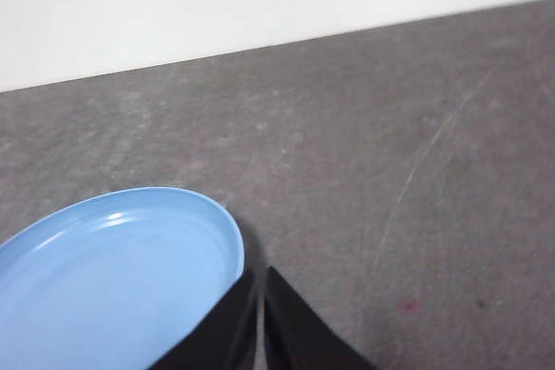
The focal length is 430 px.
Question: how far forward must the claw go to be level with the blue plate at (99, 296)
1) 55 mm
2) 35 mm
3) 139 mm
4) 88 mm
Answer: 3)

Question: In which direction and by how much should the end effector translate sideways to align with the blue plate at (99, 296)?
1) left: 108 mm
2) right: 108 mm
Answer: 1)

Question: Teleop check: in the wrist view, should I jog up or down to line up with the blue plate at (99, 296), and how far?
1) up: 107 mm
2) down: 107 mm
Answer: 2)

